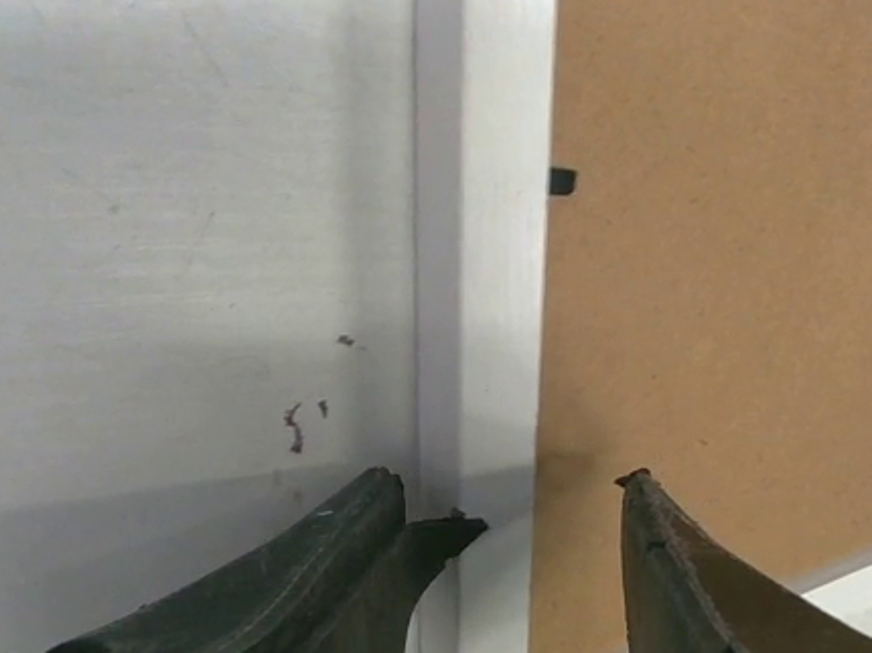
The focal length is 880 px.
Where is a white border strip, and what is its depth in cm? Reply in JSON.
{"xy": [493, 392], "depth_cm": 14.4}
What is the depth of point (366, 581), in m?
0.107
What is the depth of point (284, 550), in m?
0.105
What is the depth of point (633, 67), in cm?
14.8
